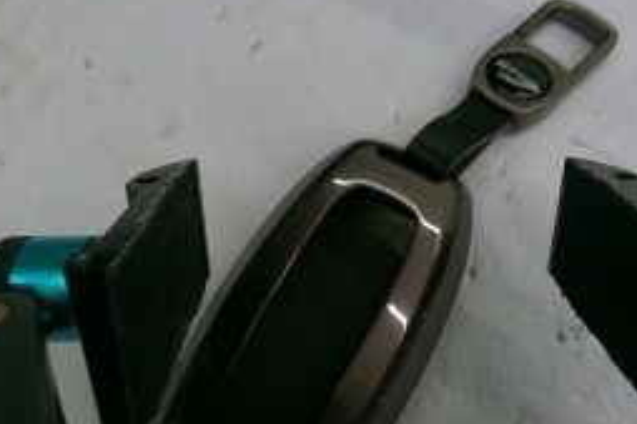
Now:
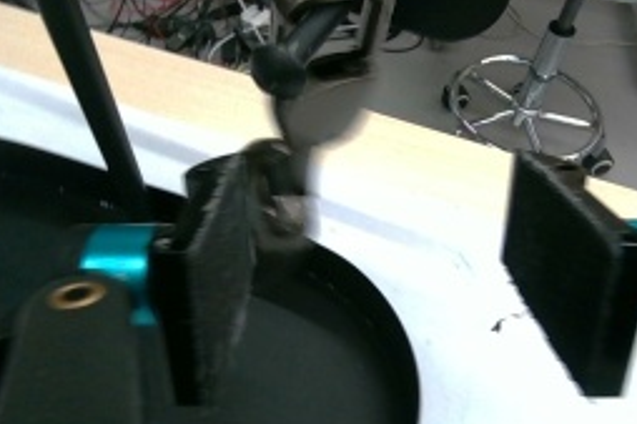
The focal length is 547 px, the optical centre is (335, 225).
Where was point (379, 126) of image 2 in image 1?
out of view
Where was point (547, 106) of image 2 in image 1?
out of view
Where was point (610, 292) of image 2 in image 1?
on the gripper
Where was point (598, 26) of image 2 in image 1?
out of view
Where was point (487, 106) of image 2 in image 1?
out of view
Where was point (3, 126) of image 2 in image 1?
out of view
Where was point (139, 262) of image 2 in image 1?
on the gripper
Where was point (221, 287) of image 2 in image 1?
on the gripper
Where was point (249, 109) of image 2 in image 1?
out of view
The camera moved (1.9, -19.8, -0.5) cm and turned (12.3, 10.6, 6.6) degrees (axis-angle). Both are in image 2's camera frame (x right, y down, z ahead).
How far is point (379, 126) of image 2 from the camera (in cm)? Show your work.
Match in image 1: out of view, so can't triangulate
Depth ≈ 35.0 cm
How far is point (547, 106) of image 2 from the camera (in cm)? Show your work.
Match in image 1: out of view, so can't triangulate
Depth ≈ 129.7 cm
